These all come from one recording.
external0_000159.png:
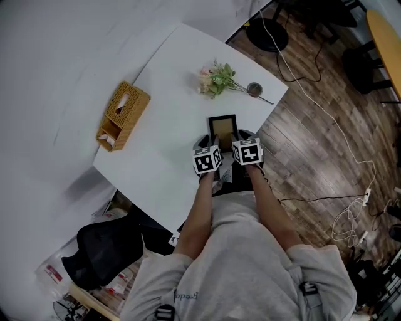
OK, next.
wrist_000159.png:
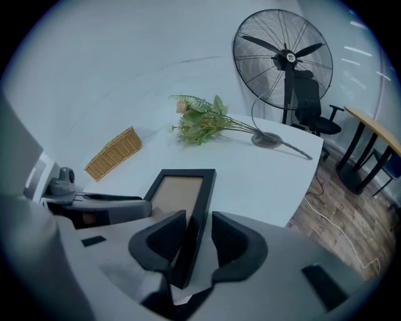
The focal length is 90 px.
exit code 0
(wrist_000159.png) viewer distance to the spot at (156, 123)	471 millimetres.
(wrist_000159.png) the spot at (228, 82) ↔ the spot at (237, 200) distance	720 millimetres.
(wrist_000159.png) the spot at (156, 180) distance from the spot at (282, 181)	202 millimetres.
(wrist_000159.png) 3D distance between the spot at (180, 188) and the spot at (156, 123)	464 millimetres.
